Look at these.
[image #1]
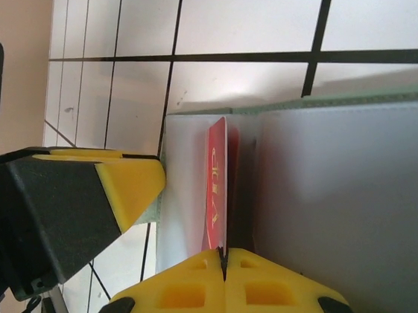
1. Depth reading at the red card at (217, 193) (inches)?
4.0 inches
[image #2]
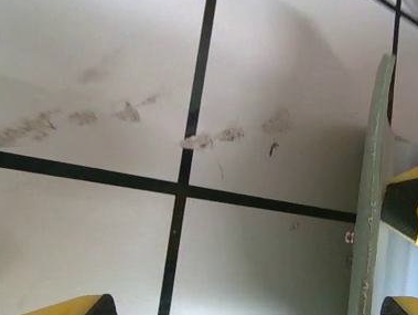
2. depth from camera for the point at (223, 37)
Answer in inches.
5.8 inches
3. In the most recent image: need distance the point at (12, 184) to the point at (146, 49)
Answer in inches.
2.1 inches
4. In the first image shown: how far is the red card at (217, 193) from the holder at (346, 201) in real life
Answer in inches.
1.6 inches
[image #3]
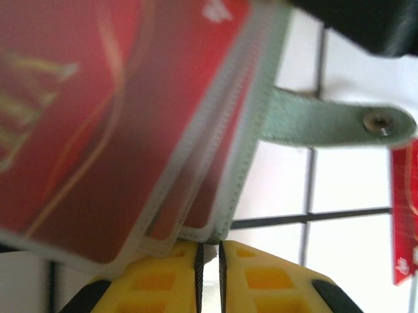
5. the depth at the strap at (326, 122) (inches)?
4.4 inches
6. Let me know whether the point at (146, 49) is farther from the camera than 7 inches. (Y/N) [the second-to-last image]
N
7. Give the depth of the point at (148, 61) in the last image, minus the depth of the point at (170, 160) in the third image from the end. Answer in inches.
-3.4 inches
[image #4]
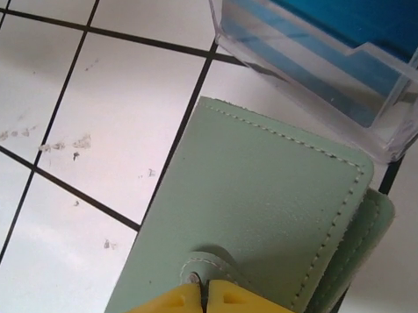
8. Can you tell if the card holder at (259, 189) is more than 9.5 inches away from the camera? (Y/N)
N
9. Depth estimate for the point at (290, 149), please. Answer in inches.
3.8 inches
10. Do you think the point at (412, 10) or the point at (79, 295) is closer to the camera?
The point at (412, 10)
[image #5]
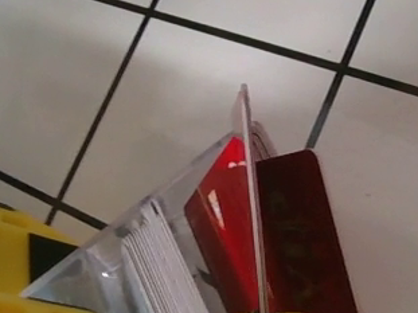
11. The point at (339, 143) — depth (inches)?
8.2 inches
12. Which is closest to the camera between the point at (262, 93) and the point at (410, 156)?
The point at (410, 156)
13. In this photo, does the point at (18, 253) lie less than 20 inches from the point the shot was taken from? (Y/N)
Y
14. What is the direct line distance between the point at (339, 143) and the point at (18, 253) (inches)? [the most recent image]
5.0 inches
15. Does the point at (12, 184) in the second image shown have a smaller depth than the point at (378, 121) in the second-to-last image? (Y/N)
Y
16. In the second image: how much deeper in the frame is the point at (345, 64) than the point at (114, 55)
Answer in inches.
2.1 inches
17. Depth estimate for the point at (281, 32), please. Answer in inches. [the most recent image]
9.0 inches
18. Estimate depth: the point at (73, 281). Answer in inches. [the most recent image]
6.9 inches
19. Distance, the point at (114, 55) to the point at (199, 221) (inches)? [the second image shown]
2.2 inches
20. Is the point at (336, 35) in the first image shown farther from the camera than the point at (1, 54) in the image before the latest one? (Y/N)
N
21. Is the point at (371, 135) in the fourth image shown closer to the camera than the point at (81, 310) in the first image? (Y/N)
Y
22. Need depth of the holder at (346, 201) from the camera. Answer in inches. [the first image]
3.1 inches
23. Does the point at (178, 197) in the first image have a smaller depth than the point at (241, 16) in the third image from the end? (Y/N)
N
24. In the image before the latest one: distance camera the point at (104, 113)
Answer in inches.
8.3 inches
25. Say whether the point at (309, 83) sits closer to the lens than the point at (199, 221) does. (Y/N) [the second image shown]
N
